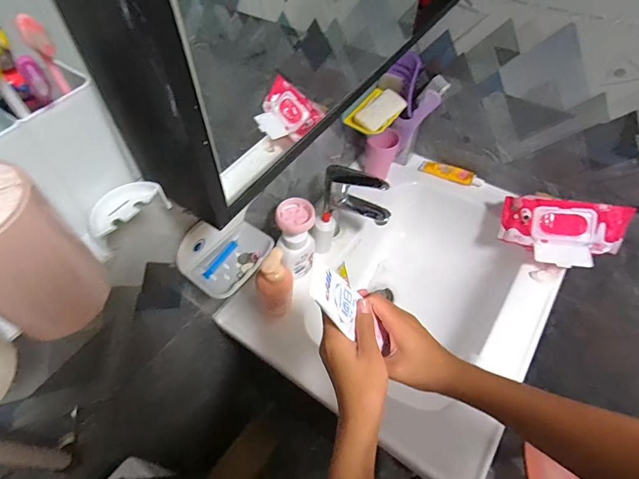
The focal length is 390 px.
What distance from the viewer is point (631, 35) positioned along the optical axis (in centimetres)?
58.3

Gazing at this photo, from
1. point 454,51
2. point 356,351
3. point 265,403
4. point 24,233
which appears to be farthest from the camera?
point 265,403

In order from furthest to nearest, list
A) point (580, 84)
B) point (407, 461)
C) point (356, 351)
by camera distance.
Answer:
1. point (580, 84)
2. point (407, 461)
3. point (356, 351)

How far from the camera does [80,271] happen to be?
274 mm

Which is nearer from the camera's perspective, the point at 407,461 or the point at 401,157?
the point at 407,461

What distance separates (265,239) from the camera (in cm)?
58.8

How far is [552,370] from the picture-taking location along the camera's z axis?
1061mm

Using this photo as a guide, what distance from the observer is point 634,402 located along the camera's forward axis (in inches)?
38.26

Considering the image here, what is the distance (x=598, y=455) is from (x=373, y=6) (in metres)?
0.76

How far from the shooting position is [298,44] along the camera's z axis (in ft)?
2.98

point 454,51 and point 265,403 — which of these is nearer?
point 454,51

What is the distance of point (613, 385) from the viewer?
3.220 feet

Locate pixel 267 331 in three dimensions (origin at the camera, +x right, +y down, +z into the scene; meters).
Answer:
(-0.089, 0.156, 0.653)

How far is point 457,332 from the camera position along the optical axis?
2.885 ft

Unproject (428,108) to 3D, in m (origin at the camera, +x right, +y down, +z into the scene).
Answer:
(0.209, -0.254, 0.772)

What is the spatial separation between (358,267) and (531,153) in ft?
1.33

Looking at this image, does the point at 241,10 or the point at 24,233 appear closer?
the point at 24,233

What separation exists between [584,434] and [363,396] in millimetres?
193

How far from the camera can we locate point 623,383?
96.9cm

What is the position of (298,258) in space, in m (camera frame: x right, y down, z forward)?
(-0.039, 0.035, 0.688)

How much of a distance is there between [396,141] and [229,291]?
19.04 inches

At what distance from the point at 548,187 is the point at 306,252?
1.664 ft

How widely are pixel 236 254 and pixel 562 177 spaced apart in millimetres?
635
